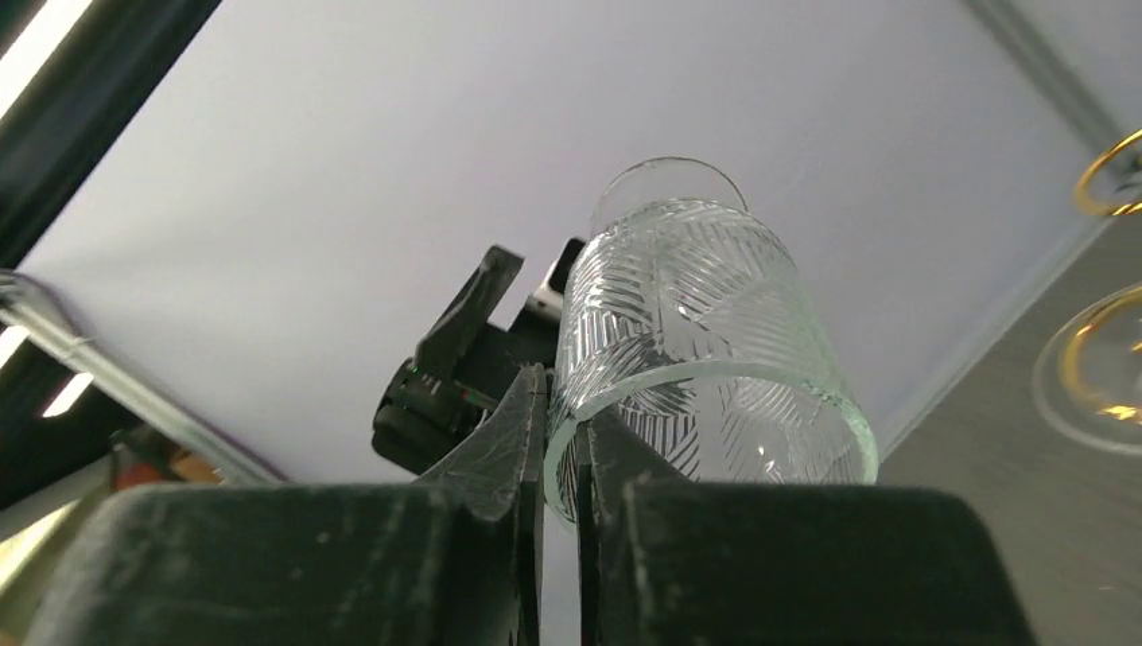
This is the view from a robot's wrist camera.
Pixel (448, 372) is 0.486 m above the work surface.
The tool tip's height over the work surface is 0.465 m.
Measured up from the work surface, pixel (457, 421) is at 0.459 m.
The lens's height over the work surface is 0.495 m.
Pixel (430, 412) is 0.476 m above the work surface.
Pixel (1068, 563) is 0.000 m above the work surface.
